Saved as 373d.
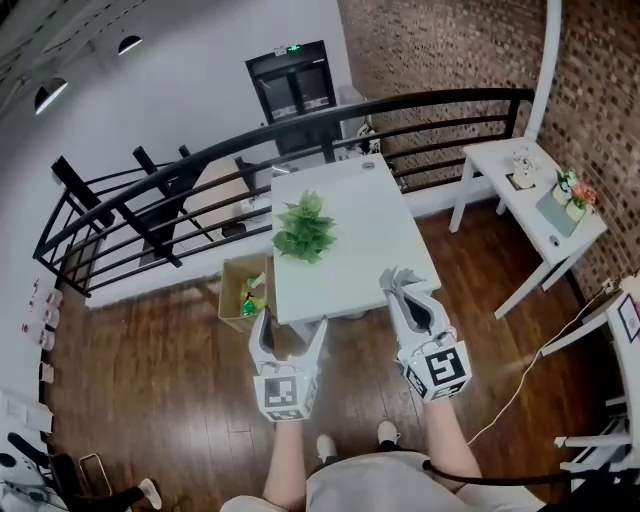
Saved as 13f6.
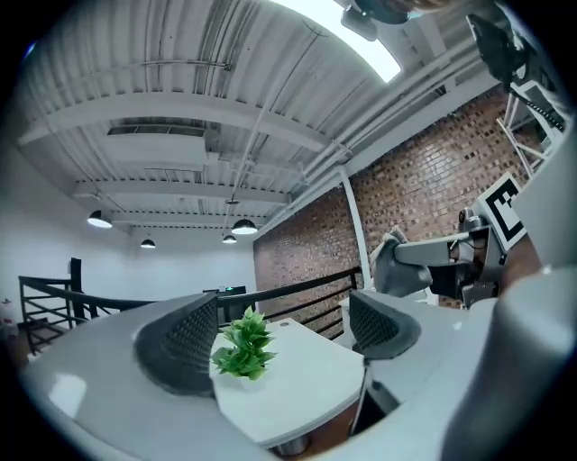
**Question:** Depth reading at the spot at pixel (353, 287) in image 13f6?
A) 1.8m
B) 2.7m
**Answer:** A) 1.8m

